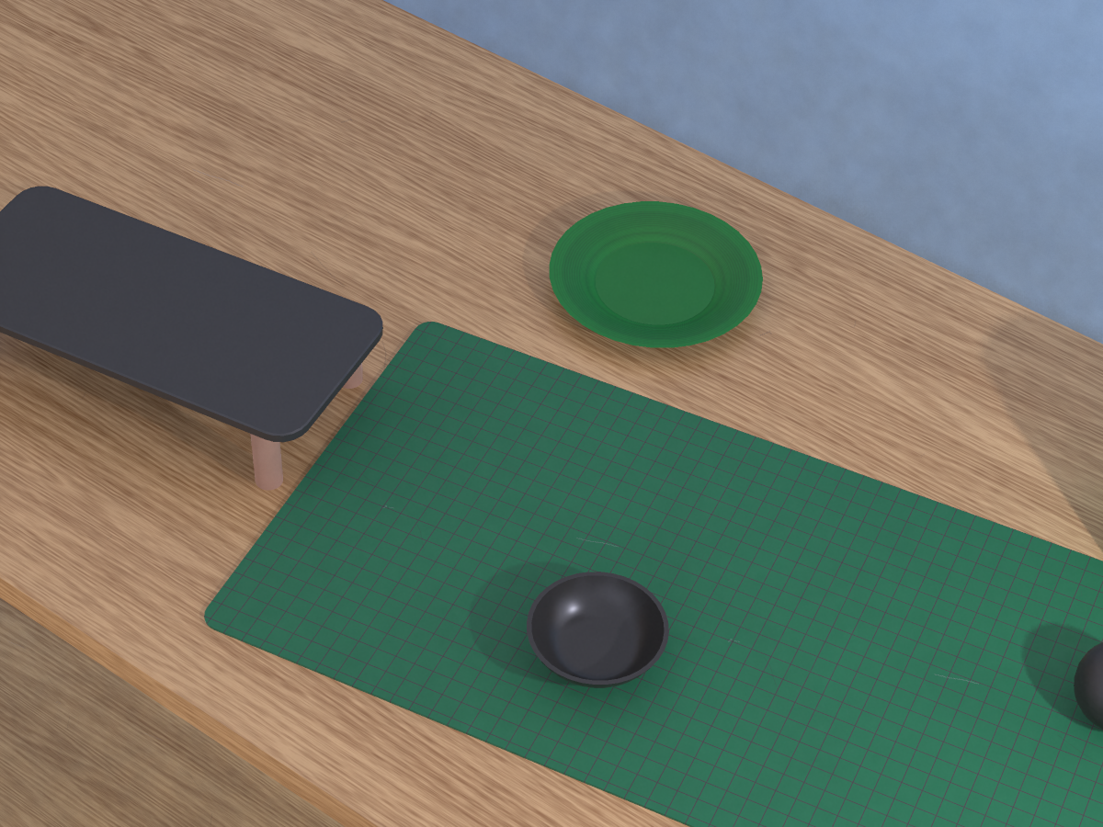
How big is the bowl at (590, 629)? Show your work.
Actual span ≈ 8.6 cm
Edges: (527, 629), (668, 629)
Span in the image = 668 − 527 = 141 px
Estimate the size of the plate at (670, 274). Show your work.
Actual span ≈ 15.1 cm
Edges: (550, 274), (761, 274)
Span in the image = 761 − 550 = 211 px
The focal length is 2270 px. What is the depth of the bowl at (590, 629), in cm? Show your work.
Depth = focal length × actual span ÷ span in the image = 2270 × 8.6 ÷ 141 = 138.5 cm
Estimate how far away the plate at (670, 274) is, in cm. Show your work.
Depth = focal length × actual span ÷ span in the image = 2270 × 15.1 ÷ 211 = 162.5 cm
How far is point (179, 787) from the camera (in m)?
2.16
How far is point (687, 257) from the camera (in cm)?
164.0
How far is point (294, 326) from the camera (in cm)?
149.6
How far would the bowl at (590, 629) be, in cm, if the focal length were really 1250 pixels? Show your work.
Depth = focal length × actual span ÷ span in the image = 1250 × 8.6 ÷ 141 = 76.2 cm
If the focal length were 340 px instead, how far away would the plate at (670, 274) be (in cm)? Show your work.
Depth = focal length × actual span ÷ span in the image = 340 × 15.1 ÷ 211 = 24.3 cm
